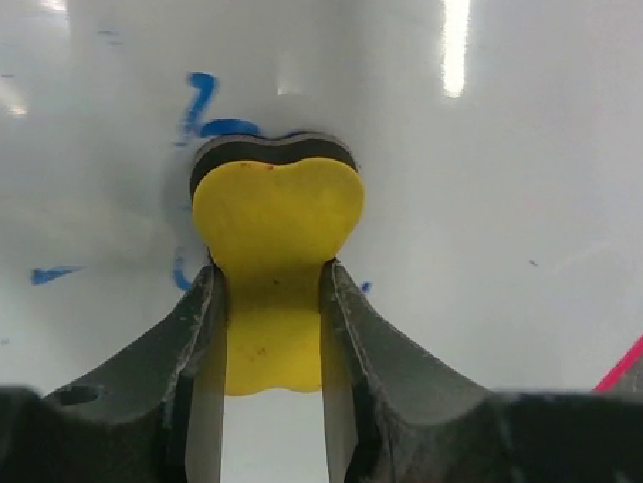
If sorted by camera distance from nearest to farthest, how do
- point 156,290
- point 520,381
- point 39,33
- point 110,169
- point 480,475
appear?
1. point 480,475
2. point 39,33
3. point 110,169
4. point 156,290
5. point 520,381

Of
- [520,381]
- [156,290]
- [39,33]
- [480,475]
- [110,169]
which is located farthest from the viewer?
[520,381]

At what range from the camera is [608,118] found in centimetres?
16.0

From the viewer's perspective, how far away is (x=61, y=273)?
0.150 metres

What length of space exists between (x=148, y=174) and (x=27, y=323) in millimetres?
55

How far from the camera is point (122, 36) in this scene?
120 mm

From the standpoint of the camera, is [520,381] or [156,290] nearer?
[156,290]

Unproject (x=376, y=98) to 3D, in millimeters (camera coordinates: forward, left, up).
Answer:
(142, -13, 33)

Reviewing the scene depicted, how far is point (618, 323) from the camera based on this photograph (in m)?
0.213

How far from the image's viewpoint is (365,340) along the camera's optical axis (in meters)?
0.097

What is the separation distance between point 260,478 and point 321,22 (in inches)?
6.30

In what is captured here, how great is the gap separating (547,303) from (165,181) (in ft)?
0.413

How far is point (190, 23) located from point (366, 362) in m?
0.077

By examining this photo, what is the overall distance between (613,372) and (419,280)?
10.0cm

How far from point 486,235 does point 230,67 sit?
0.087 meters

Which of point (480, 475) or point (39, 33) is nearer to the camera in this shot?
point (480, 475)

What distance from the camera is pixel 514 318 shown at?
19.9cm

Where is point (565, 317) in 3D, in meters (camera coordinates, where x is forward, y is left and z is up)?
(0.204, -0.078, -0.024)

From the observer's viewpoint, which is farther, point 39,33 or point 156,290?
point 156,290

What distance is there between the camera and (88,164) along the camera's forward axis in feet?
0.441

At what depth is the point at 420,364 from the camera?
0.292ft

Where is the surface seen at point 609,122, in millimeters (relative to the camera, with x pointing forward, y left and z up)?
(161, -74, 31)

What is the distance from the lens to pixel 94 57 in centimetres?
12.1
